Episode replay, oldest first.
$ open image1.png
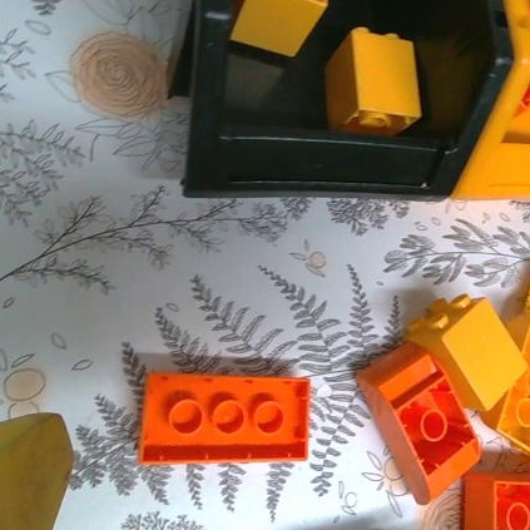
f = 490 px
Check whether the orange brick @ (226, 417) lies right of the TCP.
no
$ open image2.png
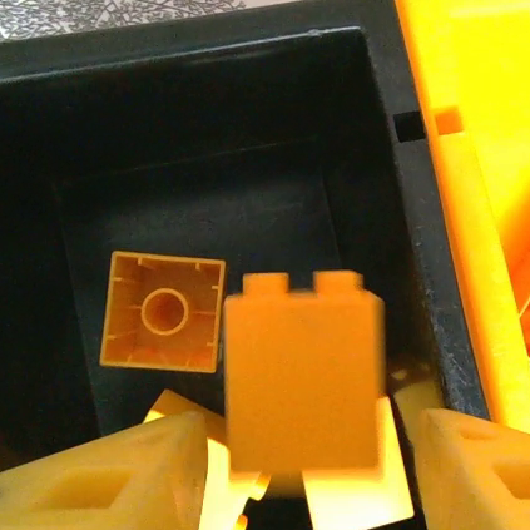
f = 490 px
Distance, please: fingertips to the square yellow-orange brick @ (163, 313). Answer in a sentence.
I estimate 0.065 m.
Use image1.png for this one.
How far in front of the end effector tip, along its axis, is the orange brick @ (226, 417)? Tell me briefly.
Around 0.069 m forward.
